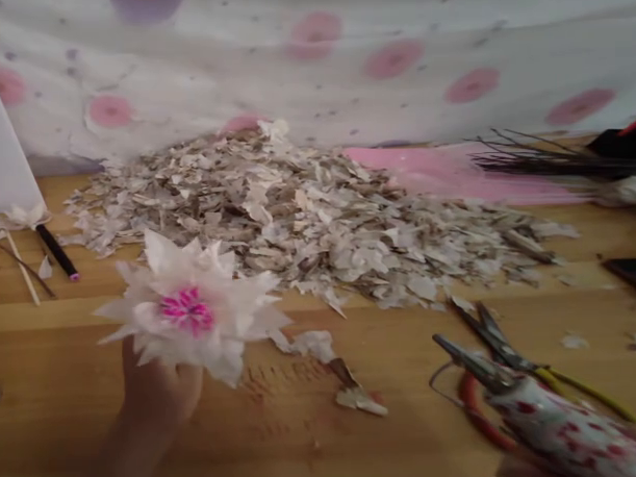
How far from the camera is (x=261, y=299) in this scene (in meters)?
0.19

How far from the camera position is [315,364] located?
39.2cm

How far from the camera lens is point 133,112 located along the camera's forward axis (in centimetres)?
45.8

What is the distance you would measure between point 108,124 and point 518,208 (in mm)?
656

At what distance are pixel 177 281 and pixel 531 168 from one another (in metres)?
0.70

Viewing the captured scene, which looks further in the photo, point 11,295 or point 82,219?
point 82,219

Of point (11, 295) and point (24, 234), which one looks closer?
point (11, 295)

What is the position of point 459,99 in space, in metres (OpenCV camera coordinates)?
(0.234, -0.332, 0.725)

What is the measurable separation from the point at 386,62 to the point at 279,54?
176 mm

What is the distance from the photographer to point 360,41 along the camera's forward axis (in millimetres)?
521

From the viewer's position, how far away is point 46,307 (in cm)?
33.1

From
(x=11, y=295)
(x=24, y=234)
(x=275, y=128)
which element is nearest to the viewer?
(x=11, y=295)

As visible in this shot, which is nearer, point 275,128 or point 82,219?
point 82,219

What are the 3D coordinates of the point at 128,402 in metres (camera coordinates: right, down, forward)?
(-0.129, 0.162, 0.231)

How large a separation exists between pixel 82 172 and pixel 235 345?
0.56 metres

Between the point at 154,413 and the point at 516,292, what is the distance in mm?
449

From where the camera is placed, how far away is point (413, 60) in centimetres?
59.6

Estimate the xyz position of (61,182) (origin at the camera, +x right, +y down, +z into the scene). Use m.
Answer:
(-0.457, -0.131, 0.497)

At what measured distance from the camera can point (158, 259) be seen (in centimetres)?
18.1

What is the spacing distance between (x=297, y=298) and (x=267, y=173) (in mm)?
222

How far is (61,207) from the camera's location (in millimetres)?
450

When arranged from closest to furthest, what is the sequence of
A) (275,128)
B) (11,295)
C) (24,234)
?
1. (11,295)
2. (24,234)
3. (275,128)

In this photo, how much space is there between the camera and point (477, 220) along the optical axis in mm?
605
